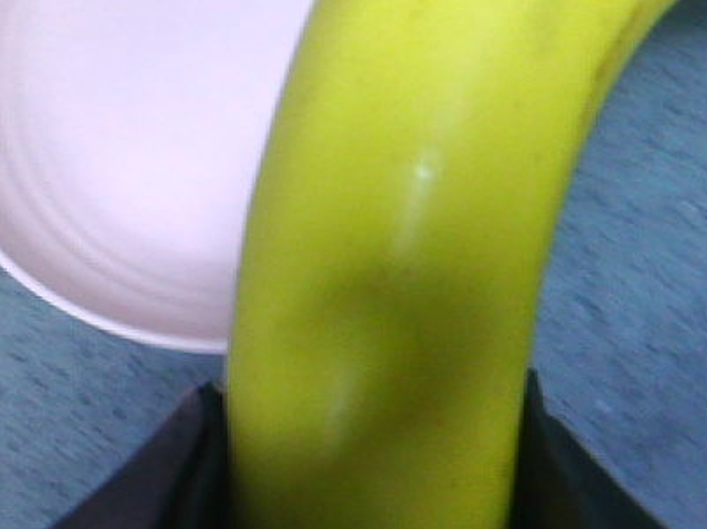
(1) Looking at this photo, what's the depth of the spot at pixel (238, 59)?
A: 0.412 m
B: 0.195 m
C: 0.599 m
D: 0.283 m
Solution: D: 0.283 m
(2) What depth would a depth sensor at the camera report for the spot at pixel (697, 154)?
A: 0.519 m
B: 0.146 m
C: 0.979 m
D: 0.275 m
Solution: D: 0.275 m
(3) Which is farther away in this picture, the spot at pixel (607, 163) or the spot at pixel (577, 522)?
A: the spot at pixel (577, 522)
B: the spot at pixel (607, 163)
Solution: B: the spot at pixel (607, 163)
(4) Distance of the spot at pixel (245, 16) from the lens?
A: 0.162 m
B: 0.286 m
Solution: B: 0.286 m
(5) If I'm looking through this camera, how far away is the spot at pixel (635, 149)?
A: 0.109 m
B: 0.174 m
C: 0.276 m
D: 0.439 m
Solution: C: 0.276 m
(6) what is distance of the spot at pixel (353, 41) to the camera
A: 0.049 m
B: 0.098 m
Solution: B: 0.098 m
